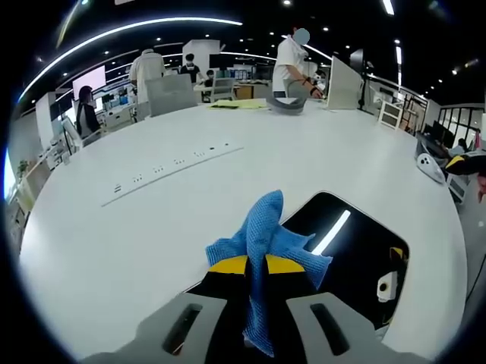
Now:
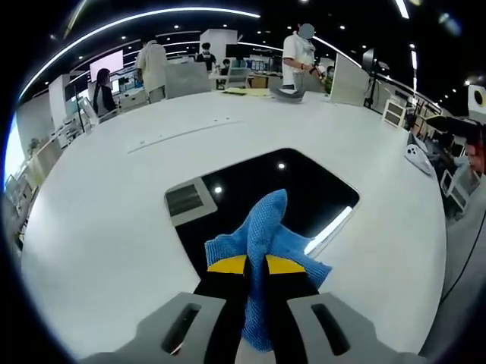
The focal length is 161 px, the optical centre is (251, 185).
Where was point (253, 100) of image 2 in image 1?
[248, 114]
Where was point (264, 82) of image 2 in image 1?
[250, 91]
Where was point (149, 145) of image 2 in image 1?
[129, 193]
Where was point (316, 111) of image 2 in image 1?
[321, 124]
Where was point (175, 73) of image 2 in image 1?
[159, 88]
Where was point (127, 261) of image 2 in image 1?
out of view
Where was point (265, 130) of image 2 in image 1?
[280, 160]
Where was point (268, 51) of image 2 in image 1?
[250, 59]
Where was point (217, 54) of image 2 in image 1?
[201, 65]
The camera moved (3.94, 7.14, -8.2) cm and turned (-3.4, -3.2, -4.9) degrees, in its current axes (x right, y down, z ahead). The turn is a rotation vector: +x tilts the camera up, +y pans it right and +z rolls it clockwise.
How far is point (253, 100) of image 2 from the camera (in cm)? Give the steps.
In image 1: (248, 114)
Lens distortion: too large to triangulate
Depth by eye: about 62.6 cm
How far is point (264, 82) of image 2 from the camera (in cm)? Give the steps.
In image 1: (250, 91)
Lens distortion: too large to triangulate
Depth by eye: about 401.5 cm
